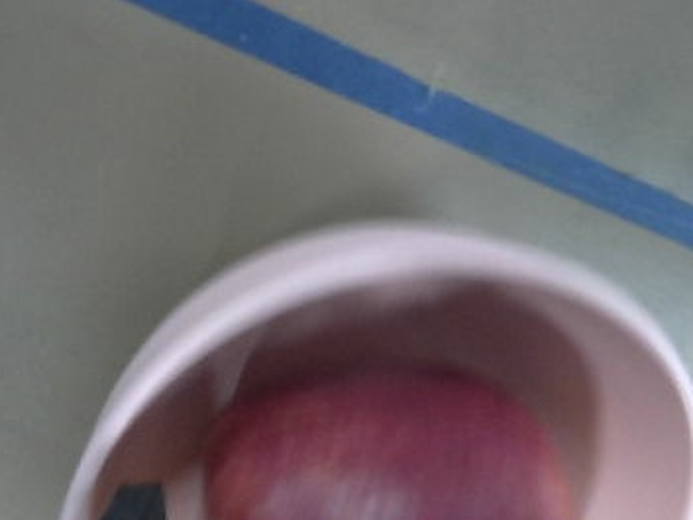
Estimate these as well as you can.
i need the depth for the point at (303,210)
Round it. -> 20cm
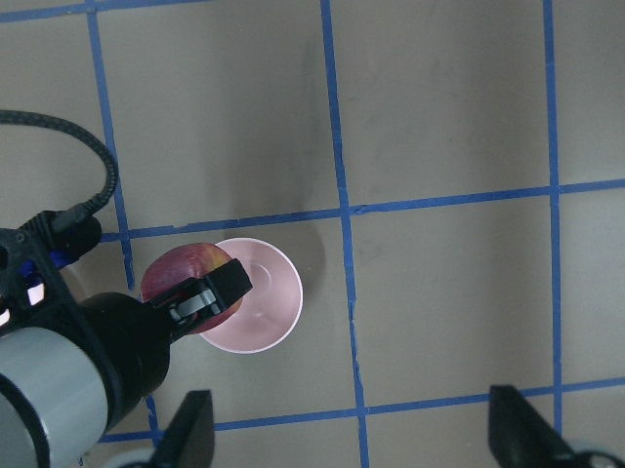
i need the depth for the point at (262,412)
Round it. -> 53cm
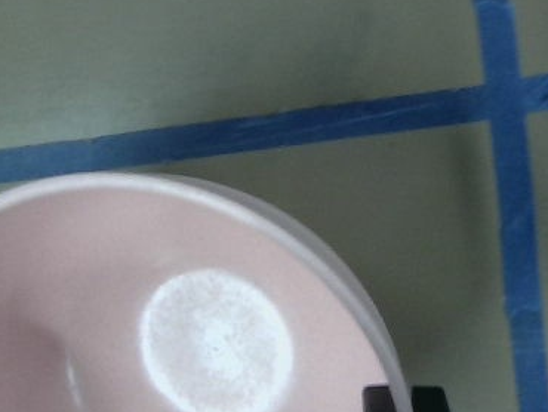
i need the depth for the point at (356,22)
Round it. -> 18cm
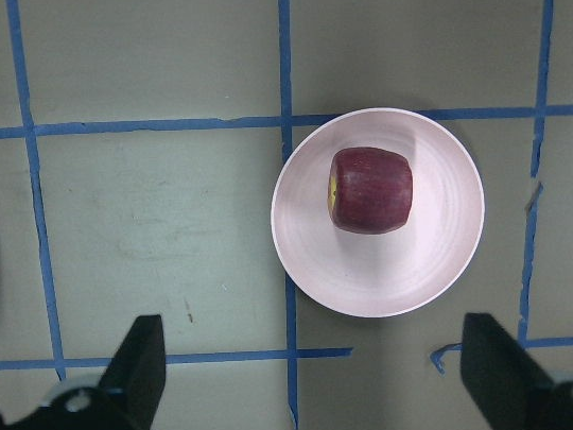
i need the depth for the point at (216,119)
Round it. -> 46cm
